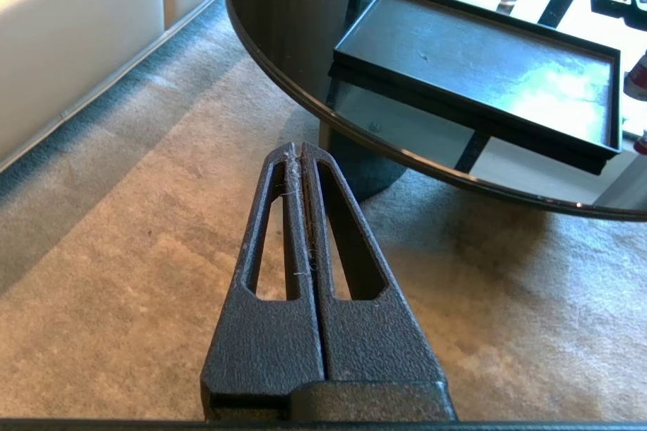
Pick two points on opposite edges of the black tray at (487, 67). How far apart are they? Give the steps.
Actual size ≈ 36.3 cm
Opposite edges: (357, 19), (619, 116)
Apparent size = √((619 - 357)² + (116 - 19)²) = 279 px
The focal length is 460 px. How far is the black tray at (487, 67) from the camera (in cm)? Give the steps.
Distance from the camera = focal length · actual size / apparent size = 460 · 36.3 / 279 = 59.8 cm
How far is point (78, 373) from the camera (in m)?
0.78
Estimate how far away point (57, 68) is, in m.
0.90
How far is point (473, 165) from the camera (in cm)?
52.0
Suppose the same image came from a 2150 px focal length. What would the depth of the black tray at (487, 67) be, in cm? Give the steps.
Distance from the camera = focal length · actual size / apparent size = 2150 · 36.3 / 279 = 279.7 cm
